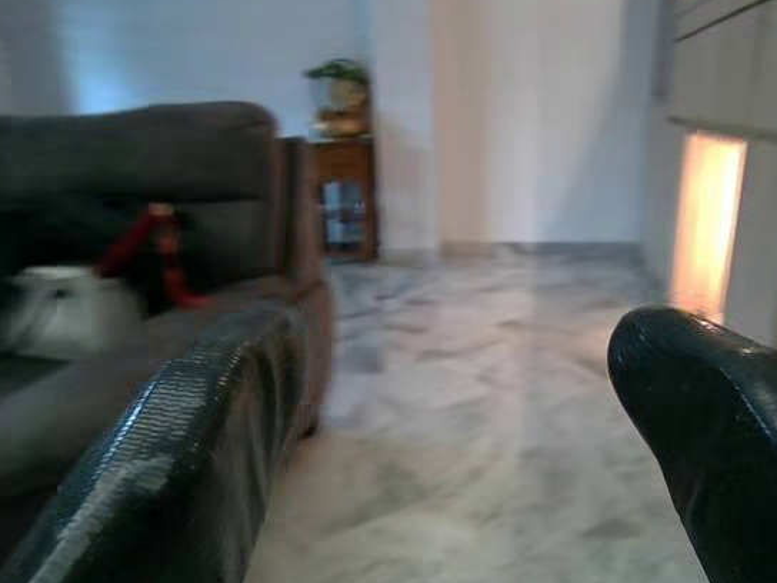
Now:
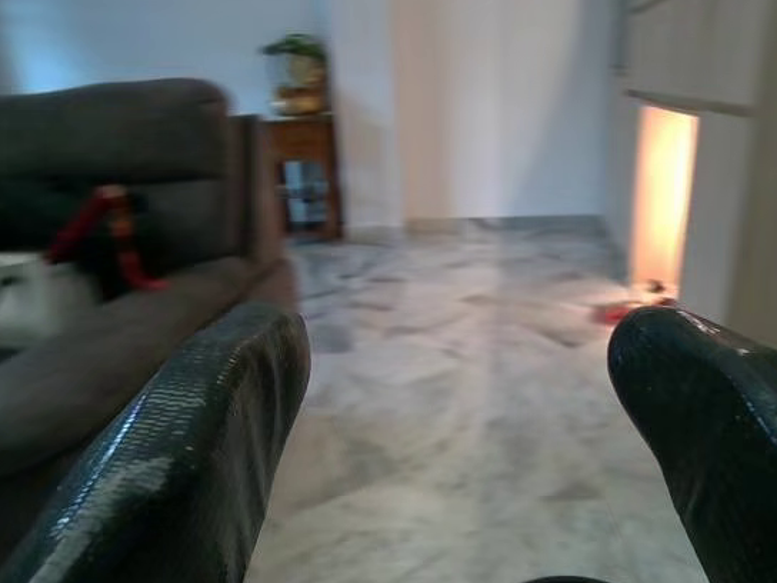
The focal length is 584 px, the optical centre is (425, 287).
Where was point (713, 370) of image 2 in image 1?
on the gripper
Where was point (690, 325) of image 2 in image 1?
on the gripper
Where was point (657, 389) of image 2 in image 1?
on the gripper
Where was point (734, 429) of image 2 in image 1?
on the gripper
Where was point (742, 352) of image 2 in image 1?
on the gripper
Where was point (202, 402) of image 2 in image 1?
on the gripper
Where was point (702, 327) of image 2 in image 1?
on the gripper
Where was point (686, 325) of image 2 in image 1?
on the gripper
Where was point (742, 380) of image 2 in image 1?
on the gripper
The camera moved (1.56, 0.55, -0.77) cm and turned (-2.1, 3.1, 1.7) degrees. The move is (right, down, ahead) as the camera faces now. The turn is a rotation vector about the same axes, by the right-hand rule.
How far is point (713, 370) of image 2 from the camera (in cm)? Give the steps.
In image 1: it moves with the camera, so can't triangulate
Depth by eye ≈ 7.3 cm
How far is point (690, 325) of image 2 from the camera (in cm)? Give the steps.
In image 1: it moves with the camera, so can't triangulate
Depth by eye ≈ 8.6 cm
